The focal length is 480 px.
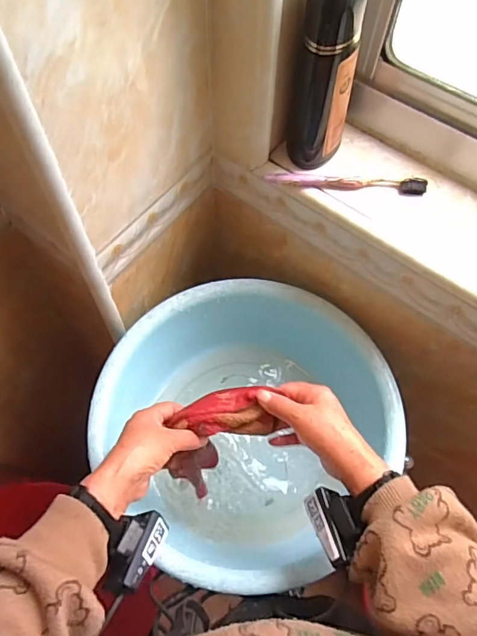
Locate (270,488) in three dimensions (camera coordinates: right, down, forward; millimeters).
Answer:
(45, 237, 671)

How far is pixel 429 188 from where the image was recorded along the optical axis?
0.54 meters

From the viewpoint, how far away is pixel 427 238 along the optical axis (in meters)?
0.52

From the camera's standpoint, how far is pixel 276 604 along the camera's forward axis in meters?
0.52

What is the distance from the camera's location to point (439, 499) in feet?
1.31

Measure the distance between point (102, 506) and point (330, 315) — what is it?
376mm

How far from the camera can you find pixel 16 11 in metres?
0.31

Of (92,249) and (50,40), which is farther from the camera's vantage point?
(92,249)

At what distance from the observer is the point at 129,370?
2.031ft

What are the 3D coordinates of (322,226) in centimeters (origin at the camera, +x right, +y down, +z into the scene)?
(10.1, -11.0, 57.6)

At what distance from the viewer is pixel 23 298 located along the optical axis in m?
0.71

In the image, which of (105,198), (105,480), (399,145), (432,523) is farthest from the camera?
(399,145)

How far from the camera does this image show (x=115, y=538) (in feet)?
1.38

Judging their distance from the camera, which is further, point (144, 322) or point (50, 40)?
point (144, 322)

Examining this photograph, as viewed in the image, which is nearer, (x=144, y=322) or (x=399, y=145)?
(x=399, y=145)

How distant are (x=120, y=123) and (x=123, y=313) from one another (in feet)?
0.90

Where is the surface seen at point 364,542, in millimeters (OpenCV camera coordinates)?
(105, 187, 401)

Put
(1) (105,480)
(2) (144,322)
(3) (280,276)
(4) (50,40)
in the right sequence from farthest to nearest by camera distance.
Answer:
1. (3) (280,276)
2. (2) (144,322)
3. (1) (105,480)
4. (4) (50,40)

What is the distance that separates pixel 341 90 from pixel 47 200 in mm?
313

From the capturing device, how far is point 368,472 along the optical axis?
0.43 meters

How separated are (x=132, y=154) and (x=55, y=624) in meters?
0.41

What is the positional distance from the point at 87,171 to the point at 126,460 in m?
0.27

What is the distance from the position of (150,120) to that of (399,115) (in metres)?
0.31
